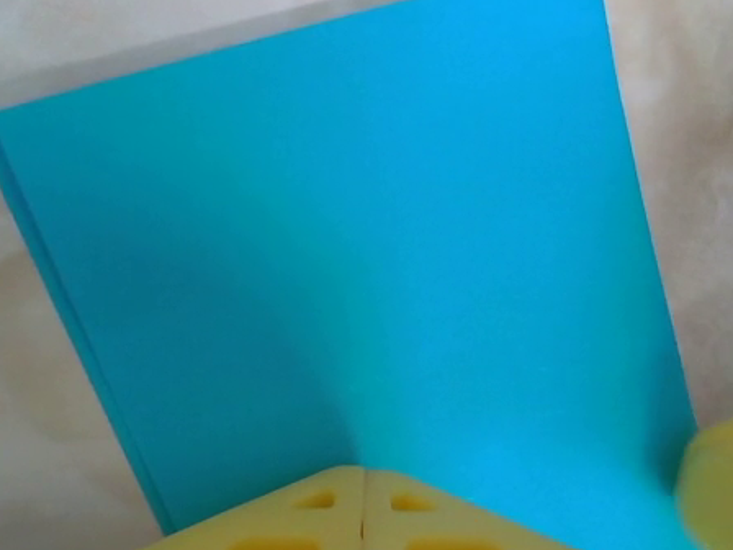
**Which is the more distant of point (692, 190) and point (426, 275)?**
Point (692, 190).

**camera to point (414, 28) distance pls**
9cm.

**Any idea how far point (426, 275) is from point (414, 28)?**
4cm.

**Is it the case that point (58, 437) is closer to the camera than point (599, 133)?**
Yes.

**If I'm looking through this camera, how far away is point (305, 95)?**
8cm.

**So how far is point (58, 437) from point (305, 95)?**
5cm.

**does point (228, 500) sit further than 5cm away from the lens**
Yes.

